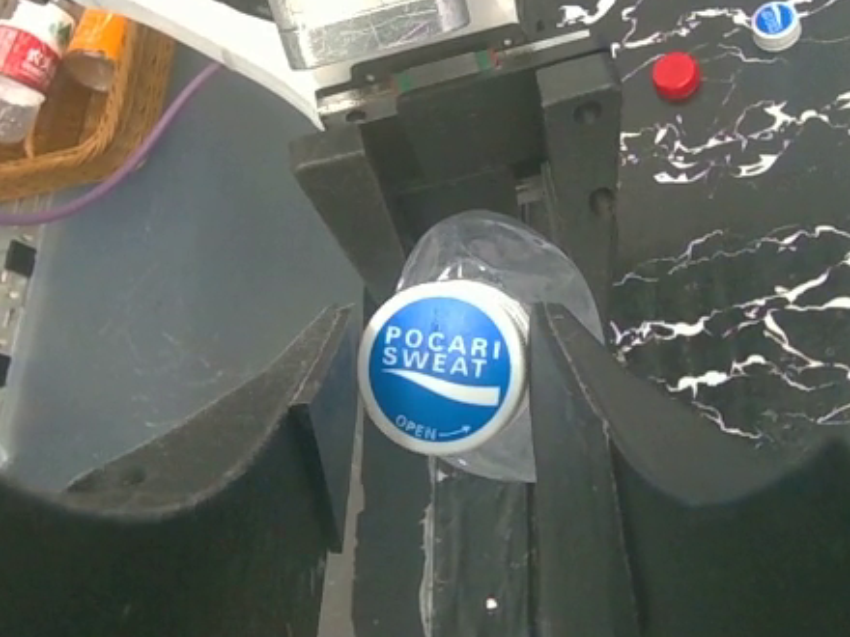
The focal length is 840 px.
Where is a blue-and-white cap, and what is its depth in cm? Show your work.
Location: (441, 344)
Endpoints: (442, 282), (442, 454)
Size in the image = 454 − 282 = 172 px
Actual size ≈ 2.8 cm
Depth = focal length × actual size / size in the image = 840 × 2.8 / 172 = 13.7 cm
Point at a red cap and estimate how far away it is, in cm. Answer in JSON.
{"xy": [675, 72], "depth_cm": 57.7}
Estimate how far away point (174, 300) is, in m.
0.709
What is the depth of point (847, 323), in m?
0.475
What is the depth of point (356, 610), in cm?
52.7
